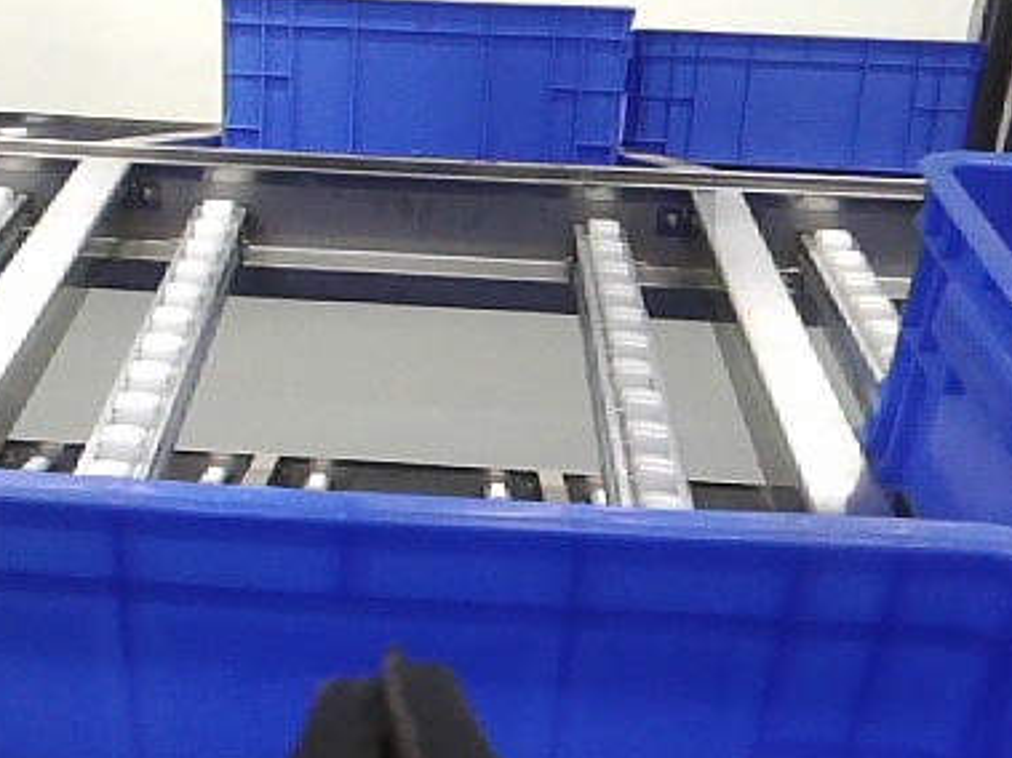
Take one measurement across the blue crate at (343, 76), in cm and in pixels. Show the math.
True size: about 40.0 cm
Opposite edges: (225, 69), (622, 87)
Size in pixels = sqrt((622 - 225)^2 + (87 - 69)^2) = 397 px
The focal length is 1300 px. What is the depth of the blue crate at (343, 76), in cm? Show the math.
Distance = focal length * true size / size in pixels = 1300 * 40.0 / 397 = 131.0 cm
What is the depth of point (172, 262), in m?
0.91
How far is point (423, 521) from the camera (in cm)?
38.3
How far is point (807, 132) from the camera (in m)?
1.59
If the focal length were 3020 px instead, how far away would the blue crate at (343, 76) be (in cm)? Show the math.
Distance = focal length * true size / size in pixels = 3020 * 40.0 / 397 = 304.3 cm
